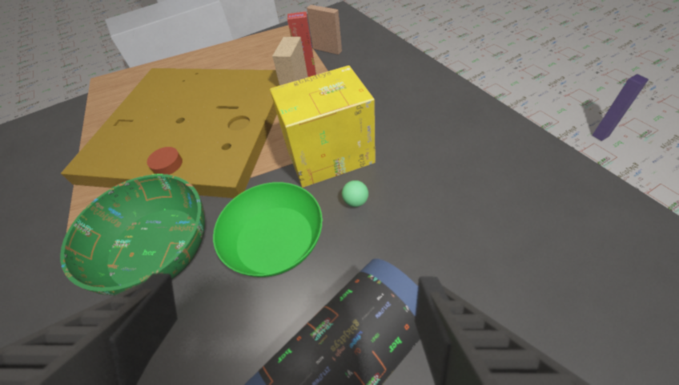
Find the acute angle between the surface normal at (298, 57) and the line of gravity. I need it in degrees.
90 degrees
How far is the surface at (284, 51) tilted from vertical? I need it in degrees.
89 degrees
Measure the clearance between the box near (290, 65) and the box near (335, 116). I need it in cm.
7.8 centimetres
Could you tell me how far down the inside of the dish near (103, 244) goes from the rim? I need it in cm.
3.8 centimetres
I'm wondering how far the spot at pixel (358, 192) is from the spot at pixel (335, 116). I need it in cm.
7.6 centimetres
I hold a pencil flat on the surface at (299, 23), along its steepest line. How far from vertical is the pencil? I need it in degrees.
0 degrees
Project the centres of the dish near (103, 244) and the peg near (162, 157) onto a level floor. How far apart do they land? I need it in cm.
9.5 centimetres
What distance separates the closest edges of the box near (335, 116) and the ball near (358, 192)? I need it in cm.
2.8 centimetres
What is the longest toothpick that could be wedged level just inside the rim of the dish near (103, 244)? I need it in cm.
11.8 centimetres
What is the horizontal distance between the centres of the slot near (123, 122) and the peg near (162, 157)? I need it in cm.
11.7 centimetres
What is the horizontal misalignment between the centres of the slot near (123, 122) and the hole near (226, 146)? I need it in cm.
15.9 centimetres
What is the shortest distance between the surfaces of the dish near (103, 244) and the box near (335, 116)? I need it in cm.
9.7 centimetres
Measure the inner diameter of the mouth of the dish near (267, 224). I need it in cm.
9.8 centimetres
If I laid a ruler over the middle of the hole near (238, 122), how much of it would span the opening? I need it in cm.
2.8 centimetres
